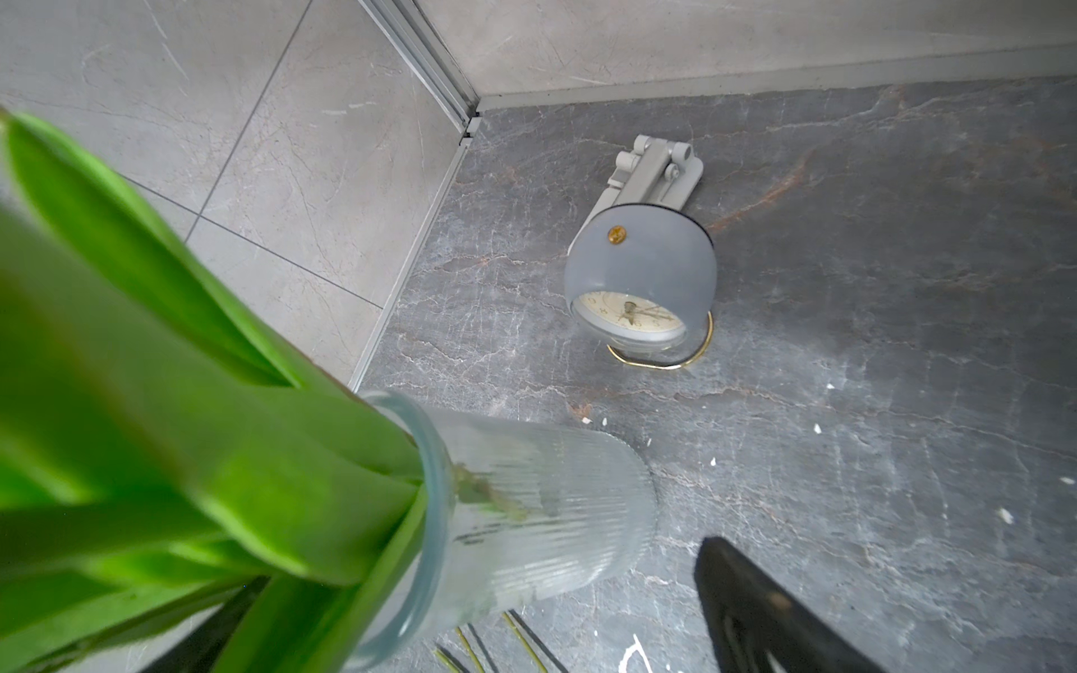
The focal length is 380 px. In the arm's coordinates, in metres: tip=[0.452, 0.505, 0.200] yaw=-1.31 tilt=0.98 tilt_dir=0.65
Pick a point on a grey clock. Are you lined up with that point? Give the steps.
Grey clock: pixel (640, 279)
Going straight down, the gripper lands at: (657, 531)
Offset right in the image ≈ 0.025 m (as if seen from straight overhead; perspective puts the point's pixel left of the landing spot)
Offset up in the image ≈ 0.110 m
Image right, in the arm's axes = (cos(yaw), sin(yaw)) = (cos(-1.31), sin(-1.31)) = (0.258, -0.966)
Image up, in the arm's axes = (-sin(yaw), cos(yaw)) = (0.966, 0.258)
Move = offset right × image right + offset up × image up = 0.025 × (0.258, -0.966) + 0.110 × (0.966, 0.258) = (0.113, 0.004) m
New position = tip + move = (0.452, 0.505) + (0.113, 0.004) = (0.565, 0.509) m
Length of the move = √(0.113² + 0.004²) = 0.113 m
Lined up (within 0.02 m)? 0.113 ≥ 0.02, so no
